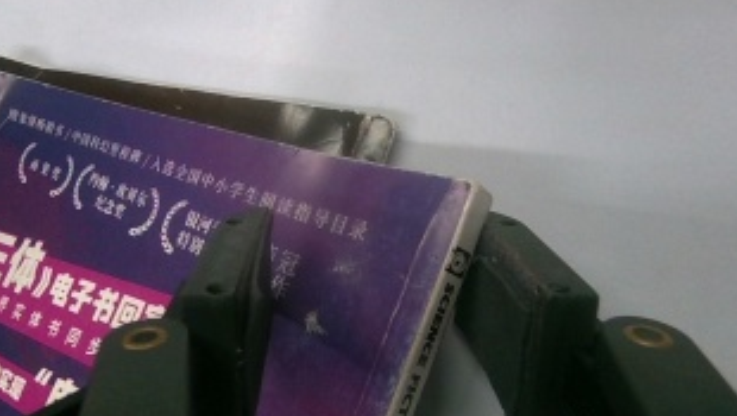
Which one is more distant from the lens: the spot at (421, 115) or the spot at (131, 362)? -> spot at (421, 115)
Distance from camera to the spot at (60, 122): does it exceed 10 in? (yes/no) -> no
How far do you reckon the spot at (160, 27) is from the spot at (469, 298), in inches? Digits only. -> 6.5
